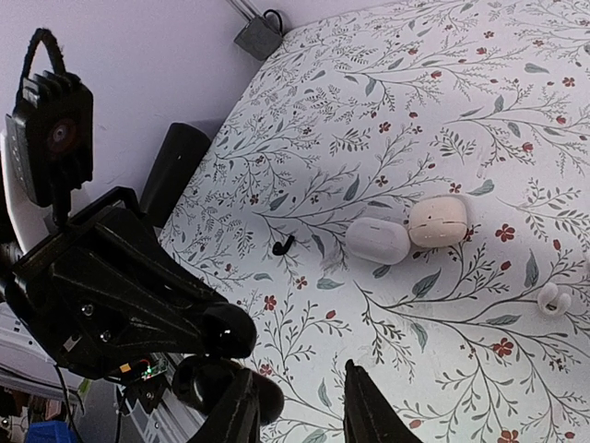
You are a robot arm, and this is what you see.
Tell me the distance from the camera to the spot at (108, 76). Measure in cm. 50.9
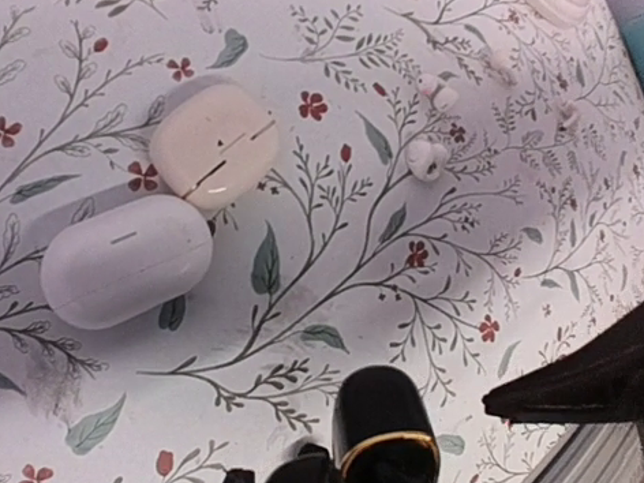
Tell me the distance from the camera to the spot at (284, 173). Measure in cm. 21.4
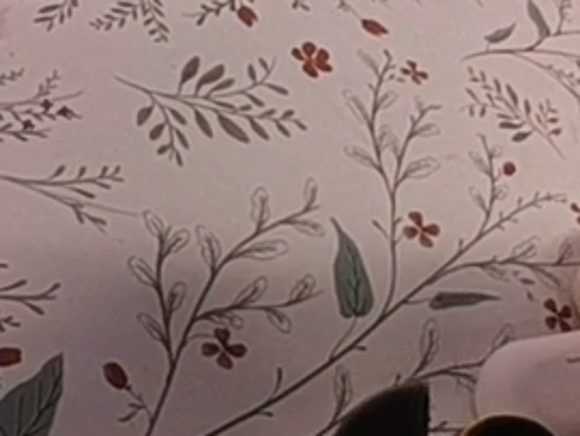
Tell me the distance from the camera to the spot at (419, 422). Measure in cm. 9.5
